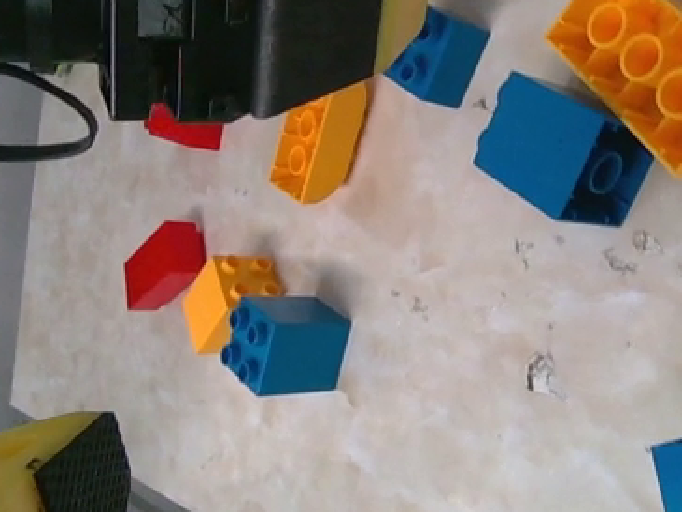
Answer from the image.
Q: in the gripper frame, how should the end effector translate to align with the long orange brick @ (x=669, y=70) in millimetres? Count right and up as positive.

+65, +12

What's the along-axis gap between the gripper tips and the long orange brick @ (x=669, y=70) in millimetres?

117

